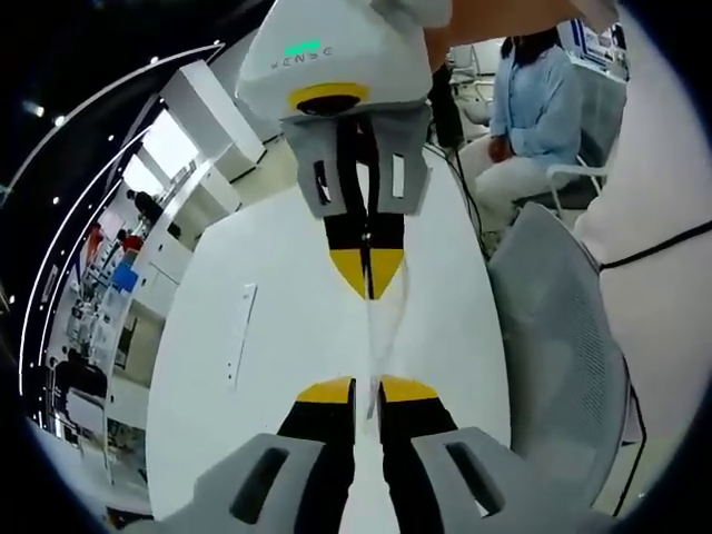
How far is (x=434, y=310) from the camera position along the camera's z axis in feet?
1.314

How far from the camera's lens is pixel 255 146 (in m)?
3.618

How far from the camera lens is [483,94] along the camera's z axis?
1.551 m

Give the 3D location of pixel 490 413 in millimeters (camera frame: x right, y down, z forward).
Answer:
(193, 221, 267)

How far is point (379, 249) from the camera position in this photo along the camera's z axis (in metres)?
0.144

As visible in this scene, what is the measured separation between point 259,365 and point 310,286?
0.739 ft

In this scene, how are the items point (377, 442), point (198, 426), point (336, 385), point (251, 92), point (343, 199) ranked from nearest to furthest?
point (251, 92), point (336, 385), point (343, 199), point (377, 442), point (198, 426)

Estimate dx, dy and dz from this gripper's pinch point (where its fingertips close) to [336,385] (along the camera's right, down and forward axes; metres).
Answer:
(-0.009, 0.000, -0.032)

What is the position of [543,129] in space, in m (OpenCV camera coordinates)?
(0.650, -0.494, 0.545)

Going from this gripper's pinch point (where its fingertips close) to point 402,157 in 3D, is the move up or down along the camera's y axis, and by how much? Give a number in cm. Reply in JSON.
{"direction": "up", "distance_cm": 10.9}

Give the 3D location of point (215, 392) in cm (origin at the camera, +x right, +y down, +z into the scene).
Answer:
(-39.1, 33.1, 46.9)

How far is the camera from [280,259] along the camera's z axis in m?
0.642

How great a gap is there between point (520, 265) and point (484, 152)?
805 millimetres

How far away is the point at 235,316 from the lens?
0.591m

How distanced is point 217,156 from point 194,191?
84.3 centimetres

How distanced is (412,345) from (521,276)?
21.7 cm

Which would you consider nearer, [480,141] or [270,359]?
[270,359]

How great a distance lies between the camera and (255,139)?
3.620 m

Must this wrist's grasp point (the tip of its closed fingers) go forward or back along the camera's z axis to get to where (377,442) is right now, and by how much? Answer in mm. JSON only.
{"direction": "forward", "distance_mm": 180}

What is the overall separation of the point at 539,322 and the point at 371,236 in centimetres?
30.3

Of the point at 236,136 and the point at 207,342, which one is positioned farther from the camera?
the point at 236,136

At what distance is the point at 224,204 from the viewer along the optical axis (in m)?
2.589

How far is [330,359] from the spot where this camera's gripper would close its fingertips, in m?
0.327

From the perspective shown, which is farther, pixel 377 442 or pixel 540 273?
pixel 377 442

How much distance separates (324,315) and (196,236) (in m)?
3.451

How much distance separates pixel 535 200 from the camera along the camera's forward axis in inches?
28.56

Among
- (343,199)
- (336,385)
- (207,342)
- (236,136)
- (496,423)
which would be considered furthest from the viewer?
(236,136)
